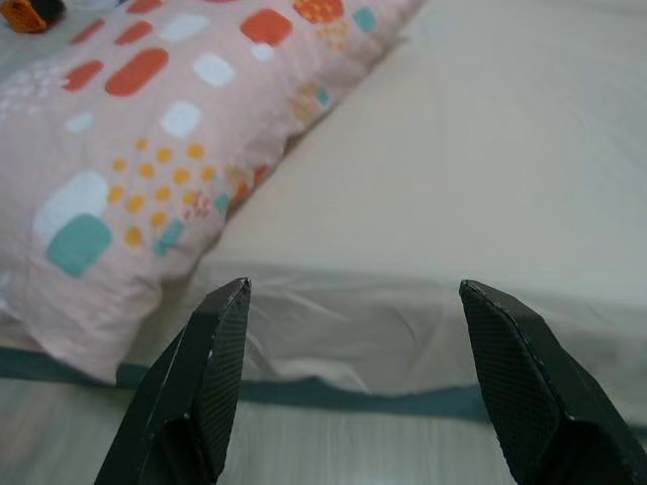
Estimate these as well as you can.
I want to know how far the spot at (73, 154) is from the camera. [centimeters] 37
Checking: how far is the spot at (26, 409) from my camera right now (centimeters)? 81
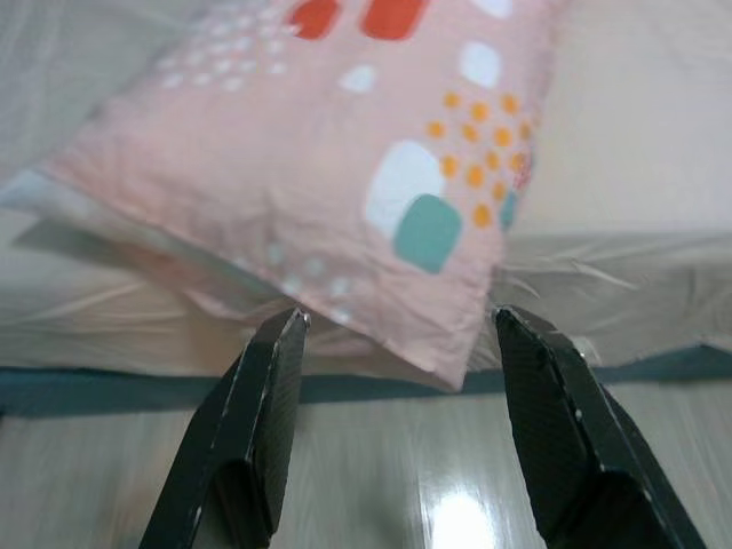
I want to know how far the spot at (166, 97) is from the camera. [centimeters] 37
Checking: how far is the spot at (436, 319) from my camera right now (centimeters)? 31
